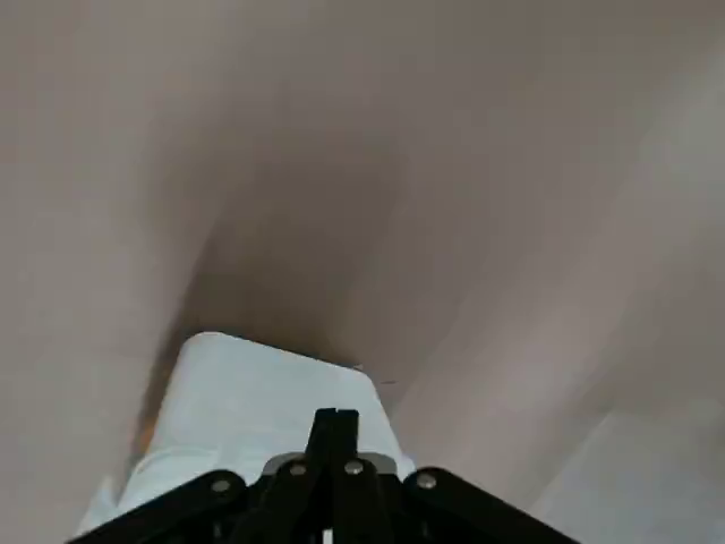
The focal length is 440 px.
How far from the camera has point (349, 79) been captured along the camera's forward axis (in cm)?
22.9

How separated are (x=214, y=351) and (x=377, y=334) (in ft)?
0.360

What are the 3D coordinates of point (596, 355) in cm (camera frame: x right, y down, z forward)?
(19.1, 6.7, 35.7)

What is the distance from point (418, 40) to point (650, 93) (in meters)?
0.152

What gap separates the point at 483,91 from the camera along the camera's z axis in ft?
0.804

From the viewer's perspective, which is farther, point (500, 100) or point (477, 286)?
point (477, 286)

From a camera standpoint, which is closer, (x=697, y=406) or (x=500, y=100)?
(x=500, y=100)

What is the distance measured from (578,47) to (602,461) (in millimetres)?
378

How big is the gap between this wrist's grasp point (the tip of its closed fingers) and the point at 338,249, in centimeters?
13.5

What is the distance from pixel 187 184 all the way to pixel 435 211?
5.69 inches

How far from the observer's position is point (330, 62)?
22.4 centimetres

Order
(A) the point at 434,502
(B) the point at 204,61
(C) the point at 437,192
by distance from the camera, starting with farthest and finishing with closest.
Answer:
1. (C) the point at 437,192
2. (B) the point at 204,61
3. (A) the point at 434,502

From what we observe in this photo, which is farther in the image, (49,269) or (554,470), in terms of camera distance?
(554,470)

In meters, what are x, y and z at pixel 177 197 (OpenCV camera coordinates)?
(-0.102, -0.042, 0.238)

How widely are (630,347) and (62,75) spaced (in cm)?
42.4

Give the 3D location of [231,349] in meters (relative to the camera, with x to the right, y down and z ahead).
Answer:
(-0.079, 0.045, 0.260)

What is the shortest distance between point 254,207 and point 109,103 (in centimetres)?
8.5

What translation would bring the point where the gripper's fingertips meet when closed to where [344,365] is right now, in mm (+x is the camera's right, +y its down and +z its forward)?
(-5, 11, 157)

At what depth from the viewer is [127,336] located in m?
0.269

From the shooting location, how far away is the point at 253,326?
284mm

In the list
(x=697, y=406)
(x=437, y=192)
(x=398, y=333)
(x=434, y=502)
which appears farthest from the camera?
(x=697, y=406)

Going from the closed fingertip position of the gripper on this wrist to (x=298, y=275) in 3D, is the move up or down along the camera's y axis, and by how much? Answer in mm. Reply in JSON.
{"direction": "up", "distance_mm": 53}

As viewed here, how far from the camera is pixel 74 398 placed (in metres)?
0.281

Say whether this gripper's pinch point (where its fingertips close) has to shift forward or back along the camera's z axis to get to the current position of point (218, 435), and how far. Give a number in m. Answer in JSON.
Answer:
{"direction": "forward", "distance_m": 0.039}

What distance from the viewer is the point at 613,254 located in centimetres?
31.4

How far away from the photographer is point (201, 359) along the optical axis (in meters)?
0.243

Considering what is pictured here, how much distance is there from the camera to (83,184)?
0.226 meters
